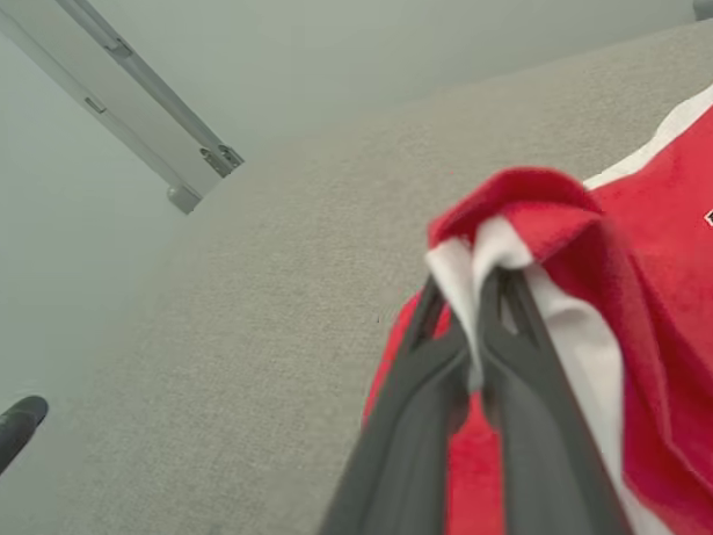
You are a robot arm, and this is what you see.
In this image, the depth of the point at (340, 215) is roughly 0.402 m.
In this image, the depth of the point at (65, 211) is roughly 1.095 m.
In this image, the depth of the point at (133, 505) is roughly 0.338 m.
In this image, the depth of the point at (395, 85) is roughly 0.888 m.
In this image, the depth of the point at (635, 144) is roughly 0.277 m.
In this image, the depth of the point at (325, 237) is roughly 0.393 m.
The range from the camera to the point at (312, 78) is 0.967 m.
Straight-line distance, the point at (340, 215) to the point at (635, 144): 0.201 m.
